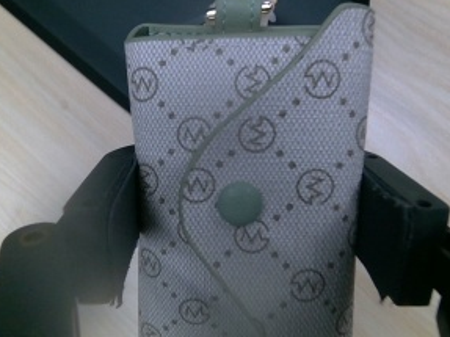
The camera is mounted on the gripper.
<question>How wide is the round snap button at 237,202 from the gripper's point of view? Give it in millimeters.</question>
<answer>10 mm.</answer>
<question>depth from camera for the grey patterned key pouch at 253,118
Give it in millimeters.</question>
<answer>75 mm.</answer>
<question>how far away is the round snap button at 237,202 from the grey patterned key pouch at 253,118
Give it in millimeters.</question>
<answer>20 mm.</answer>
